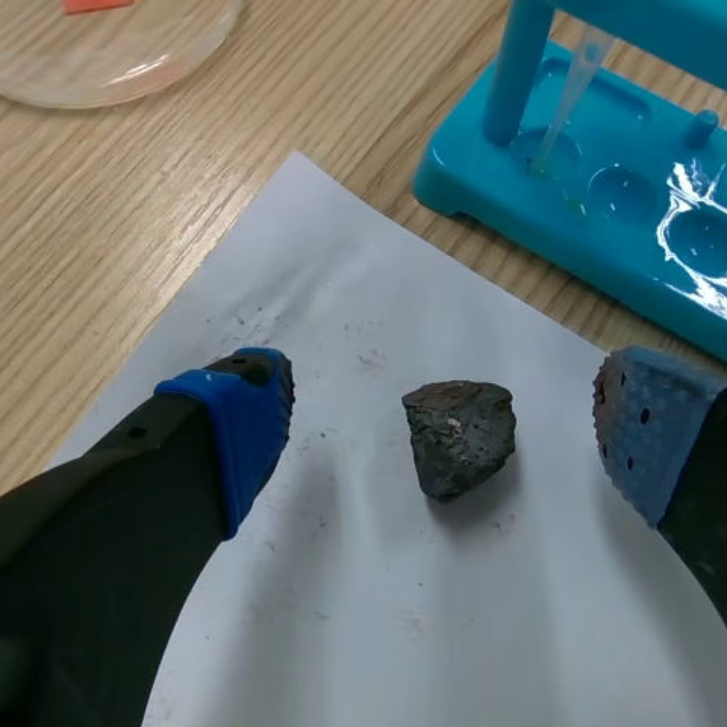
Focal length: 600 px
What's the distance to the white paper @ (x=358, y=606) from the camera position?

12.3 centimetres.

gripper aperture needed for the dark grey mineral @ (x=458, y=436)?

2.1 centimetres.

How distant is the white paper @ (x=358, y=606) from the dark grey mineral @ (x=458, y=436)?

4.1 centimetres.

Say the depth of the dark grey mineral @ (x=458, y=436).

11.8 centimetres.

